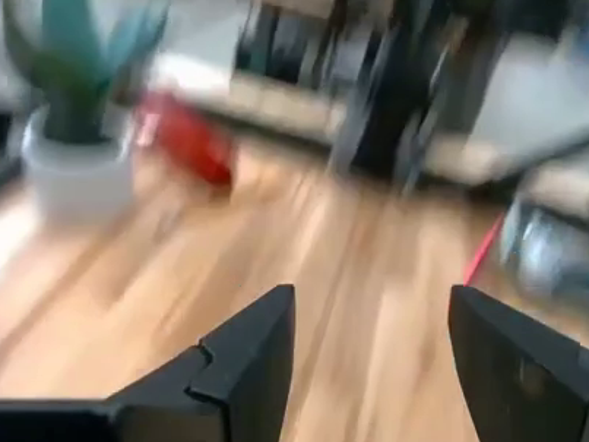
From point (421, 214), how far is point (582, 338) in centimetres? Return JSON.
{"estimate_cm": 24.3}
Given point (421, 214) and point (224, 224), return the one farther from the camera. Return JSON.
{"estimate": "point (421, 214)"}
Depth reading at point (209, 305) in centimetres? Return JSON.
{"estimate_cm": 44.3}
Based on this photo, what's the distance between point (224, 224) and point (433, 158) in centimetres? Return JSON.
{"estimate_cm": 30.2}
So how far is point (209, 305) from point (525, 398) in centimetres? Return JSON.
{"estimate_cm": 39.4}
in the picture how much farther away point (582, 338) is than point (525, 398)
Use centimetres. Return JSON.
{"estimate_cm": 40.8}
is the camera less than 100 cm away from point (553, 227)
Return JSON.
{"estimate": true}
